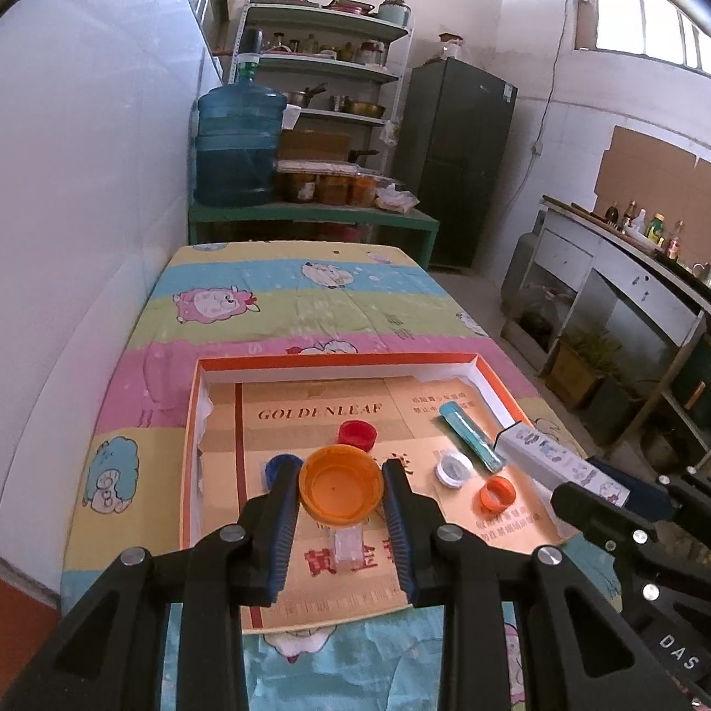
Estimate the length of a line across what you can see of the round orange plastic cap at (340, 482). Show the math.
Physical size ≈ 3.0 cm
Edge pixels: (331, 445), (351, 526)
Size in pixels = √((351 - 331)² + (526 - 445)²) = 83 px
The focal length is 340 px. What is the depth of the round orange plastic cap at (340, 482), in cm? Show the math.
Distance from the camera = focal length × physical size / size in pixels = 340 × 3.0 / 83 = 12.3 cm
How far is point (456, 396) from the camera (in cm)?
34.3
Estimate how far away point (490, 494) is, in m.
0.25
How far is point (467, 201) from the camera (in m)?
1.88
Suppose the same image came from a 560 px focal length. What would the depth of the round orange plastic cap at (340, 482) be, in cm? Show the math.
Distance from the camera = focal length × physical size / size in pixels = 560 × 3.0 / 83 = 20.2 cm
